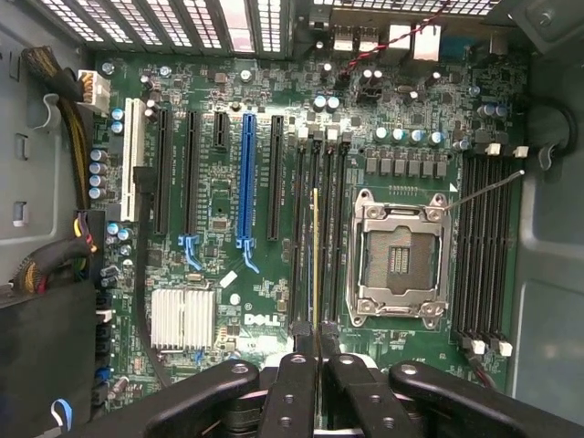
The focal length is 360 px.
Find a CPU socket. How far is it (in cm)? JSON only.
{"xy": [398, 251], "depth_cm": 26.7}
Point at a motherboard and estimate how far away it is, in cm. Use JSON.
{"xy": [311, 175], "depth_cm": 26.4}
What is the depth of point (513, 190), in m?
0.269
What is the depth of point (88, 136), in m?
0.255
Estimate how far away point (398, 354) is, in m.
0.272
